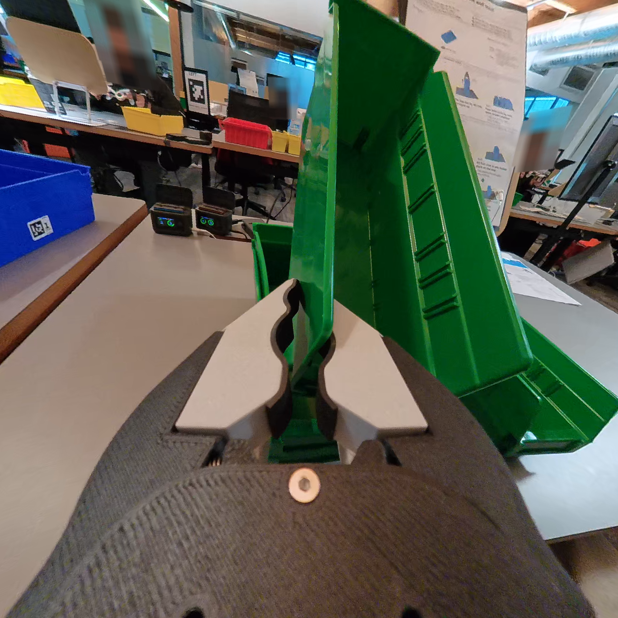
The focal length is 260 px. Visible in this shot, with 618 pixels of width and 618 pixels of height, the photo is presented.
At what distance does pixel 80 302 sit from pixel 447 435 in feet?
1.512

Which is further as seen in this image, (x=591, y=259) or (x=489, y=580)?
(x=591, y=259)

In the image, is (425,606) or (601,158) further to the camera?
(601,158)

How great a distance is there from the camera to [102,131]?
4.522 feet

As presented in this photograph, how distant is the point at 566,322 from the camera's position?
1.979ft

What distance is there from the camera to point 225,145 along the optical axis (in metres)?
1.515

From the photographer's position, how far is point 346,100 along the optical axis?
0.837 ft

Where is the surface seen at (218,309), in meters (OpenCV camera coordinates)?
(-0.142, 0.001, 0.405)

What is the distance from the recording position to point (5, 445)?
21.6 centimetres

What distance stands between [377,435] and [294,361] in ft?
0.248

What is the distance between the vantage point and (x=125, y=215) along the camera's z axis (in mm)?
591

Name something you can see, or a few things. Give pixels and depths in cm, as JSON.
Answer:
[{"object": "blue bin", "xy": [43, 204], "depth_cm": 41.8}]

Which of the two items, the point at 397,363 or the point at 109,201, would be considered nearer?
the point at 397,363

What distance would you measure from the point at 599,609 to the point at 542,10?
868.1cm

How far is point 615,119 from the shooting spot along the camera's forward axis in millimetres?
1031

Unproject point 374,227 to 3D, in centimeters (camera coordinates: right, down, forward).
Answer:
(6.1, -7.7, 24.4)

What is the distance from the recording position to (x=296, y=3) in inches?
194.09

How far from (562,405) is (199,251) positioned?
61.8 centimetres
